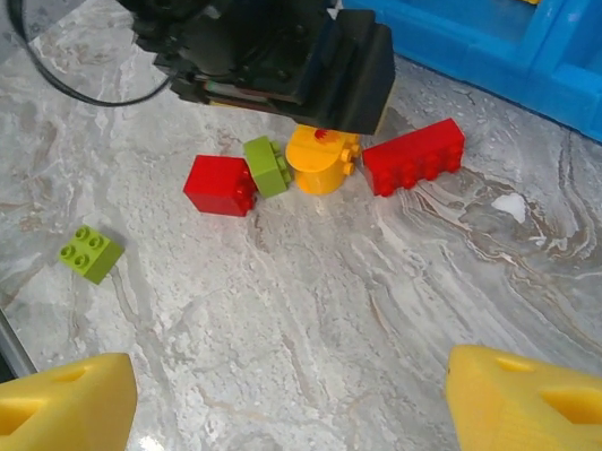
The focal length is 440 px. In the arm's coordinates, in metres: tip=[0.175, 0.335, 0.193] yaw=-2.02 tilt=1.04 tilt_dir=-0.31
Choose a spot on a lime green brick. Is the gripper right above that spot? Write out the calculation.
Lime green brick: at (91, 253)
Where the gripper would land: (365, 442)
Offset right in the image ~ -0.179 m
Offset up in the image ~ 0.123 m
Image right, in the arm's axes = (cos(yaw), sin(yaw)) = (cos(-2.02), sin(-2.02)) = (-0.434, -0.901)
Image up, in the arm's axes = (-sin(yaw), cos(yaw)) = (0.901, -0.434)
Move = offset right * image right + offset up * image up = -0.179 * (-0.434, -0.901) + 0.123 * (0.901, -0.434) = (0.189, 0.108) m
Target = tip + move = (0.175, 0.335) + (0.189, 0.108) = (0.364, 0.443) m
Distance to move = sqrt(0.189**2 + 0.108**2) = 0.218 m
Lined up (within 0.02 m)? 0.218 >= 0.02, so no
